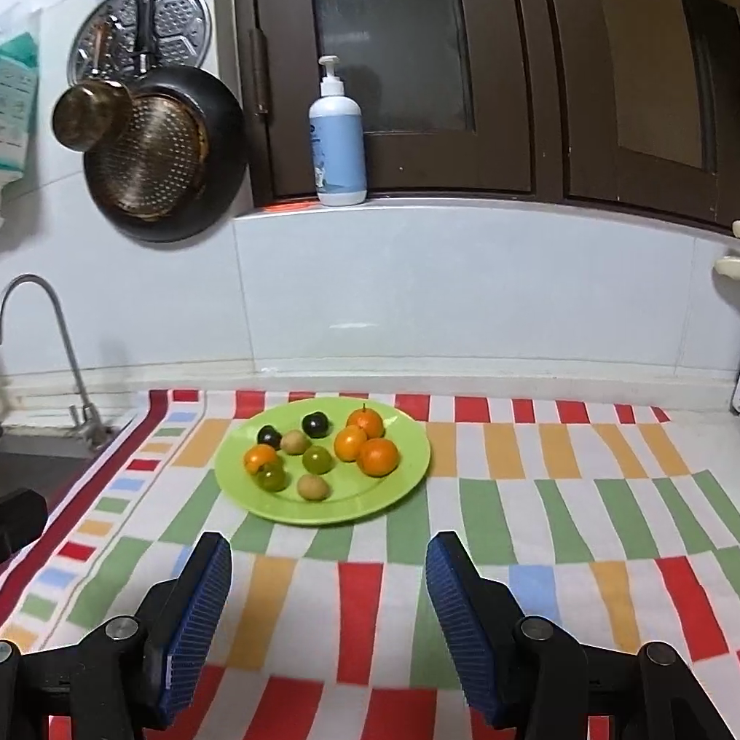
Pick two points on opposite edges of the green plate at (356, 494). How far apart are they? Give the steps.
Actual size ≈ 21.7 cm
Edges: (217, 478), (429, 443)
Size in the image = √((429 - 217)² + (478 - 443)²) = 215 px
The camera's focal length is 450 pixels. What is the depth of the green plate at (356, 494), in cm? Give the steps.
Distance = focal length · actual size / size in the image = 450 · 21.7 / 215 = 45.4 cm
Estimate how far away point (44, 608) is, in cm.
30.8
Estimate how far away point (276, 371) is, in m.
0.582
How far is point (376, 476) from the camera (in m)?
0.425
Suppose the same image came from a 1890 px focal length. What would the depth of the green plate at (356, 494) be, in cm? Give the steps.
Distance = focal length · actual size / size in the image = 1890 · 21.7 / 215 = 190.8 cm
